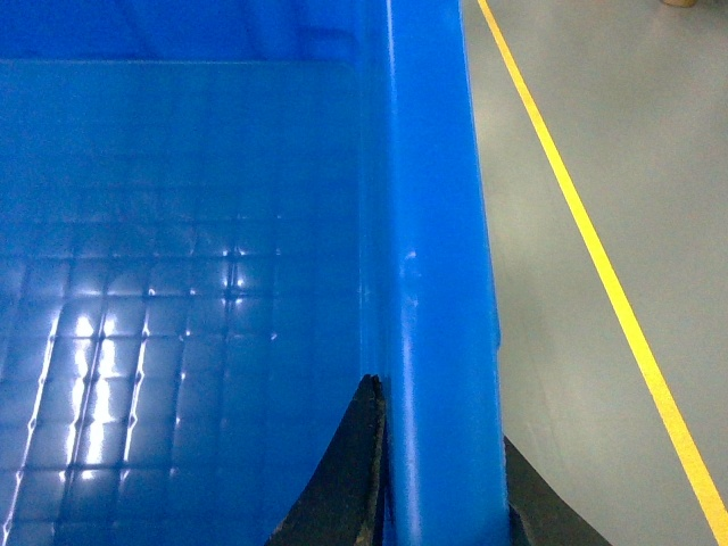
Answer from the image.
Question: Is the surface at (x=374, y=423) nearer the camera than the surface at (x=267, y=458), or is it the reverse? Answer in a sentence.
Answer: In this photo, of the surface at (x=374, y=423) and the surface at (x=267, y=458), the one closer to the camera is the surface at (x=374, y=423).

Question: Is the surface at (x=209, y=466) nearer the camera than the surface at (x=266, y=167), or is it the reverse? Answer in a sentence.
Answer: In this photo, of the surface at (x=209, y=466) and the surface at (x=266, y=167), the one closer to the camera is the surface at (x=209, y=466).

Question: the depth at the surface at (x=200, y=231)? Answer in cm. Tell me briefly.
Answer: The camera depth at the surface at (x=200, y=231) is 24.4 cm.

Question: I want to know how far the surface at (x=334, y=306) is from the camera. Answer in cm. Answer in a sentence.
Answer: The picture puts the surface at (x=334, y=306) at a depth of 23.1 cm.

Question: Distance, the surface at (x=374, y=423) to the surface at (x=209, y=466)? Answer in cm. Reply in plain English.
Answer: Straight-line distance, the surface at (x=374, y=423) to the surface at (x=209, y=466): 16.5 cm.

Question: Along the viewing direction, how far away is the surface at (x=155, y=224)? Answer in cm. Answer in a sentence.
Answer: The range from the camera to the surface at (x=155, y=224) is 24.5 cm.

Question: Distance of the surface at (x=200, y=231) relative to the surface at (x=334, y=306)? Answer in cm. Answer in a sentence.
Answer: The surface at (x=200, y=231) lies at a distance from the surface at (x=334, y=306) of about 8.4 cm.

